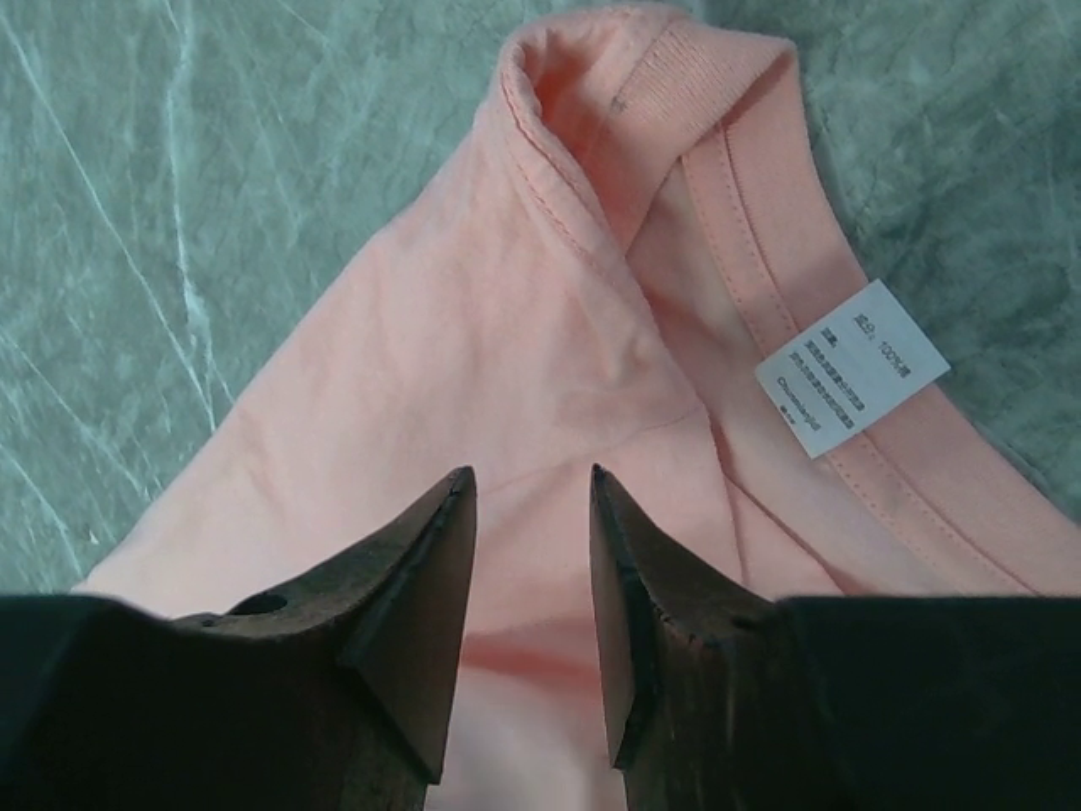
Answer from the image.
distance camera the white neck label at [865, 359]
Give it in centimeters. Approx. 14.3 centimeters.
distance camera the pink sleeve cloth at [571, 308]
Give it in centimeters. Approx. 16.3 centimeters.
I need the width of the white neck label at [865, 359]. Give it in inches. Approx. 1.0 inches.
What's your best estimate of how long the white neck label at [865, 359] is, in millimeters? Approx. 34 millimeters.
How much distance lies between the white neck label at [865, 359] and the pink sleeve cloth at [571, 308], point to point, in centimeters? Approx. 6.8 centimeters.
